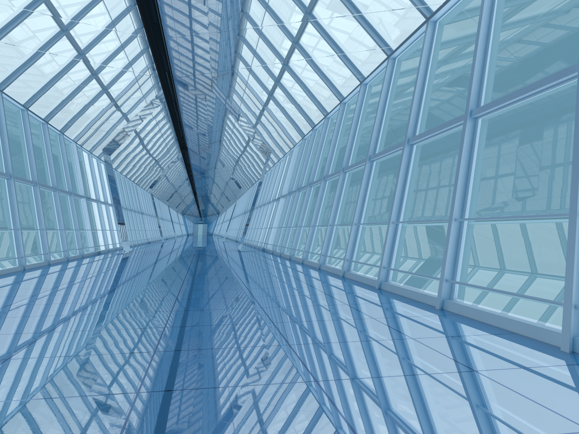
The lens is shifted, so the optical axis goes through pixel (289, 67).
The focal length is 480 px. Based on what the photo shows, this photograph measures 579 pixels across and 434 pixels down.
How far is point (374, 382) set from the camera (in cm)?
277

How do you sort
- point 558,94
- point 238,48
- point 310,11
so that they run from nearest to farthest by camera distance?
point 310,11 → point 238,48 → point 558,94

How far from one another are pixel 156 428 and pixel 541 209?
4205cm

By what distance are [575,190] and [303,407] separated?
271cm

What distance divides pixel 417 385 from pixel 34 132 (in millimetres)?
34090

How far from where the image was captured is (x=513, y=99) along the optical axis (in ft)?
17.2

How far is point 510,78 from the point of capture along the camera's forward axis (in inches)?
1654

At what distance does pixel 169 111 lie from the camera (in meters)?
11.6

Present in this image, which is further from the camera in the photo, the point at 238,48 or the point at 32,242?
the point at 32,242

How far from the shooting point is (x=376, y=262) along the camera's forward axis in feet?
82.7

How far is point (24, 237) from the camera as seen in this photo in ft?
86.0

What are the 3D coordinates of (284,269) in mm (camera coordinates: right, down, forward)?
(-108, 4520, 10710)

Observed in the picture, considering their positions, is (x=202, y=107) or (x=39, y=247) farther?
(x=39, y=247)

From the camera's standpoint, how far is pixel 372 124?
31252 mm

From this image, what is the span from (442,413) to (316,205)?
440 inches

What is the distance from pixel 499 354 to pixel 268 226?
18.5 meters

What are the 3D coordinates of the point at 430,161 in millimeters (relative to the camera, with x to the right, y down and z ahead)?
(9577, 6346, 32498)

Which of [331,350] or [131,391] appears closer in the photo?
[131,391]

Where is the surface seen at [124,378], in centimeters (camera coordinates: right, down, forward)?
(-101, 189, 291)

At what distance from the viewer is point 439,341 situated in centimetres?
378

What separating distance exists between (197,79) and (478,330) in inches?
259

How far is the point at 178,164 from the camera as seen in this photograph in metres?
20.8

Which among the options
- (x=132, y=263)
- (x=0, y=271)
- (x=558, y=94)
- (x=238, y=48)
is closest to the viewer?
(x=238, y=48)
